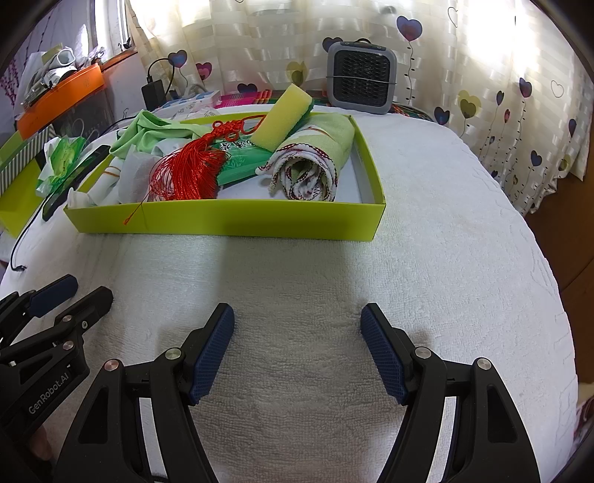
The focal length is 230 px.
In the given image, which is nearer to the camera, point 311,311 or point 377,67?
point 311,311

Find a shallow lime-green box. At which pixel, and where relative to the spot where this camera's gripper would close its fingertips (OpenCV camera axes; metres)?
(230, 219), offset (-0.039, -0.054, -0.001)

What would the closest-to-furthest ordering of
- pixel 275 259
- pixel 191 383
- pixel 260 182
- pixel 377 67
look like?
pixel 191 383, pixel 275 259, pixel 260 182, pixel 377 67

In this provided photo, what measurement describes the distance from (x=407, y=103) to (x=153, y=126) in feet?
1.724

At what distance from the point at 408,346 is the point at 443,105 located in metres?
0.522

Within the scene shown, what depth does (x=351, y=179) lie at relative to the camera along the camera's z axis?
6.94 inches

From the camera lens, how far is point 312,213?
122mm

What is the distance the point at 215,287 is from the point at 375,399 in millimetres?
105

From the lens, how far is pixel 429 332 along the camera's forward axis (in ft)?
0.337

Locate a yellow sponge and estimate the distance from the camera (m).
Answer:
(284,115), 0.158 m

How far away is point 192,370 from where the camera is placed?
0.066 m

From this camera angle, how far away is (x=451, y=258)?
0.131m

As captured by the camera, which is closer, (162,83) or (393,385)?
(393,385)

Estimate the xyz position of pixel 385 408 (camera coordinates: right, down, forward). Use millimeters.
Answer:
(42, 74, 82)

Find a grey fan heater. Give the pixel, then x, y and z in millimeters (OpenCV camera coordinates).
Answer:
[360, 76], at (104, -275, 277)

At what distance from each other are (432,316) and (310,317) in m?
0.069

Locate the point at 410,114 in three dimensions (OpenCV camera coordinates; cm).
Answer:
(23.4, -27.5, 36.2)

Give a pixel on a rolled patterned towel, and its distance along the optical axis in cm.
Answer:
(308, 167), 13.4 cm

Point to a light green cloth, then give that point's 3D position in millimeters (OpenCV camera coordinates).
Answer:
(156,128), at (-125, -108, 156)

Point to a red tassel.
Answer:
[186, 171]

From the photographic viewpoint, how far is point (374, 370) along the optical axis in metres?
0.095

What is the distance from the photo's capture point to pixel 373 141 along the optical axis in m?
0.232

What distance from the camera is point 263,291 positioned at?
4.85 inches
